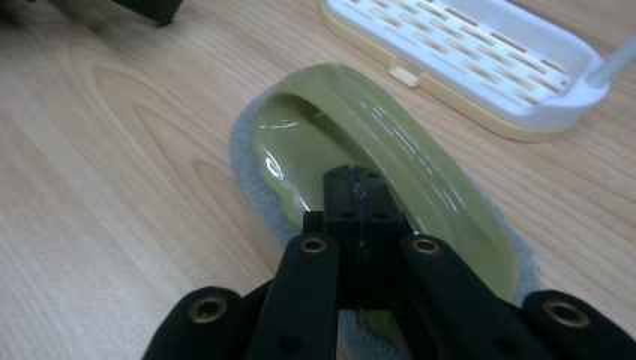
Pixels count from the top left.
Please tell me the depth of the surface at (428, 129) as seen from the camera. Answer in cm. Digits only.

16.9

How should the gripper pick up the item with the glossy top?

Grip its raised handle firmly.

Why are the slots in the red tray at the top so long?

The slotted tray is white with a cream base, not red.

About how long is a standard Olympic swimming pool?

An Olympic swimming pool is 50 metres long.

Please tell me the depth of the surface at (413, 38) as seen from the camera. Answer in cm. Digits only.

18.6

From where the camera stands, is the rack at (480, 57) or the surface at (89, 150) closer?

surface at (89, 150)

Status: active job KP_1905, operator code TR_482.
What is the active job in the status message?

The active job is KP_1905.

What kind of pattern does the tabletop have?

It has a light wood-grain pattern with curving lines.

